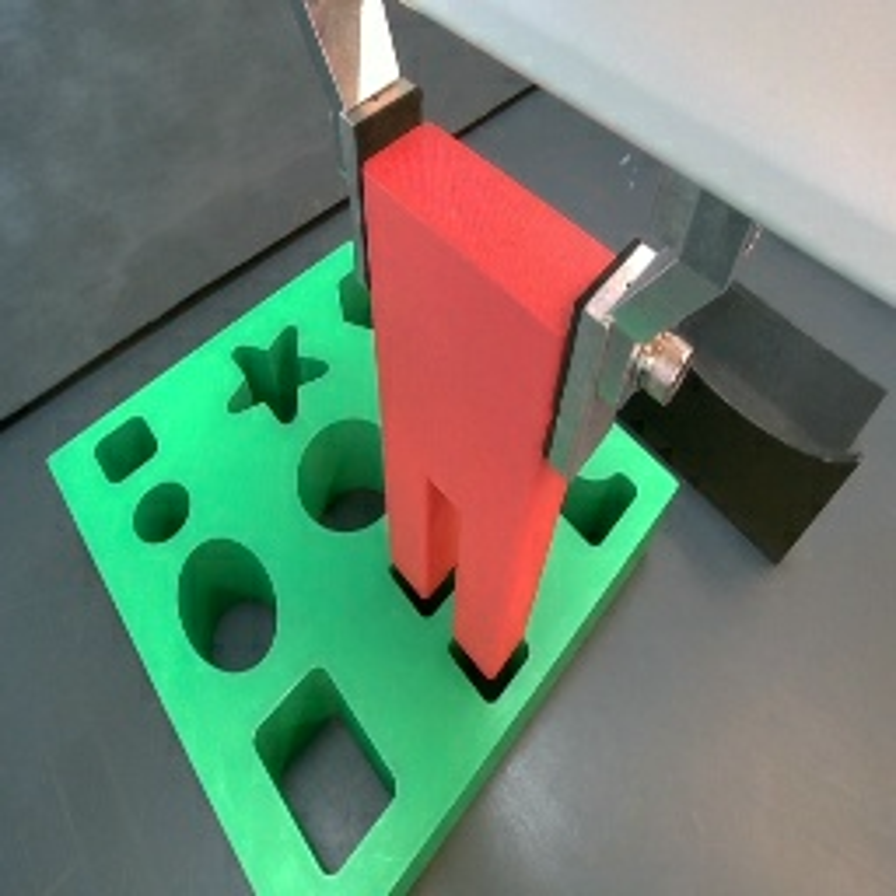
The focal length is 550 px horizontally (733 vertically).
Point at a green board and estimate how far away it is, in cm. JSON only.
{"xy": [222, 491], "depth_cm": 27.2}
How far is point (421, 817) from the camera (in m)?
0.207
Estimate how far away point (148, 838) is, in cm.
24.6
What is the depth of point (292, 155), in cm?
42.7
